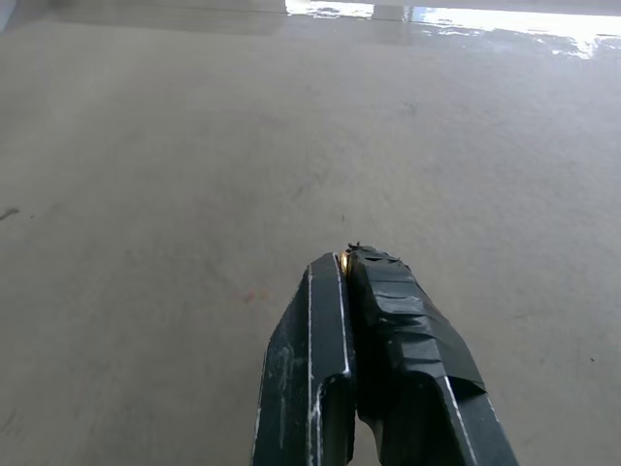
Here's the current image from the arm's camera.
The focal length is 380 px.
### Give me the range from the camera to the gold coin at (342,254). In centimetres, please.
The camera is 9.3 cm from the gold coin at (342,254).

### Give me the range from the camera to the point at (215,307). In centimetres, please.
The camera is 12.0 cm from the point at (215,307).

### Give me the range from the camera to the point at (559,92). In centimetres, please.
The camera is 19.2 cm from the point at (559,92).

### Give me the range from the camera to the point at (444,175). In centimetres, please.
The camera is 15.6 cm from the point at (444,175).

### Give me the range from the camera to the point at (180,359). In centimetres, please.
The camera is 10.9 cm from the point at (180,359).

### Give me the range from the camera to the point at (374,135). In centimetres, please.
The camera is 17.3 cm from the point at (374,135).

### Verify: the point at (83,264) has smaller depth from the camera than the point at (556,332).
No.

### Determine the distance from the gold coin at (342,254) to the point at (180,359). In centimetres, please.
roughly 5.6 cm

